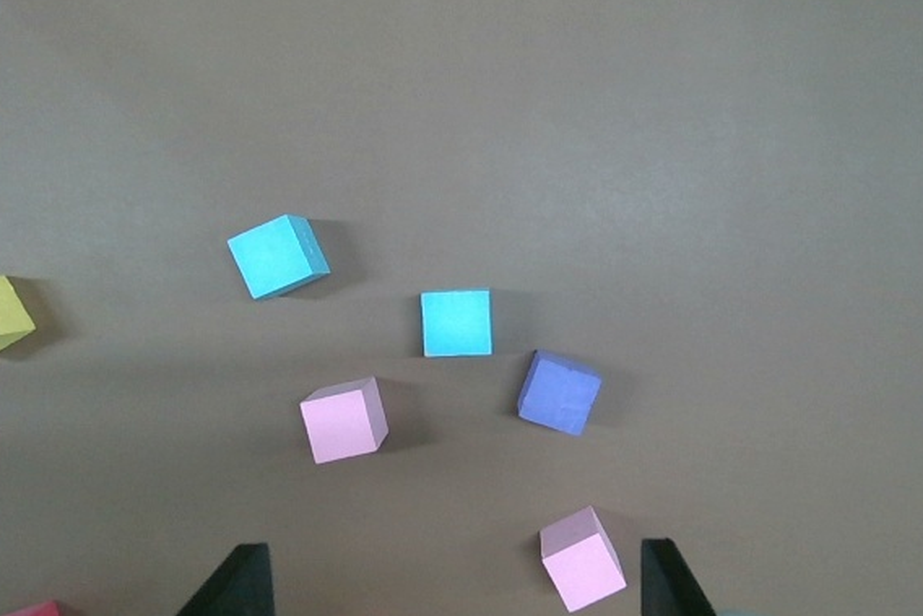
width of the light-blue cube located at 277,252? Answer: 74 millimetres
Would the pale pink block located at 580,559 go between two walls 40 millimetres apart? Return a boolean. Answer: false
